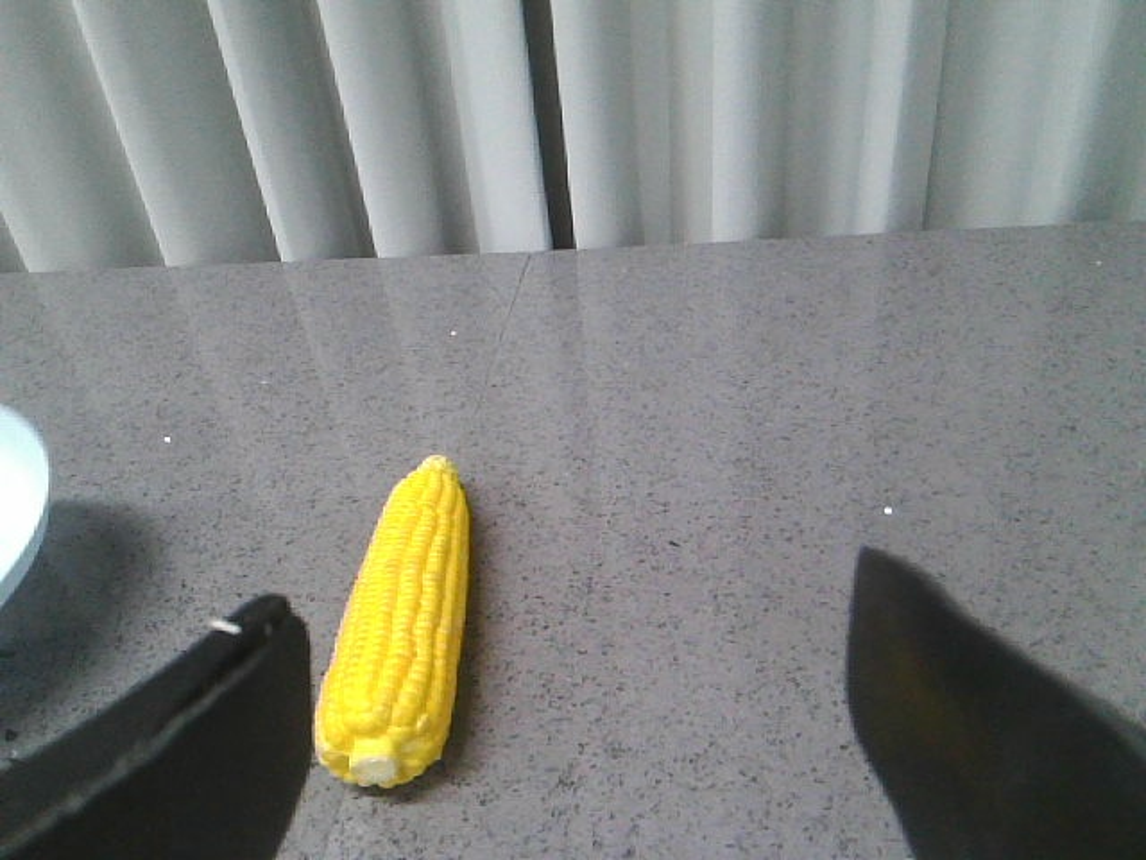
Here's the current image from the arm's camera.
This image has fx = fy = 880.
Prompt: How wide do my fingers need to spread to hold the corn? Roughly is fine.
Response: 49 mm

Prompt: What's the camera's distance to the corn? Roughly is fine.
Response: 341 mm

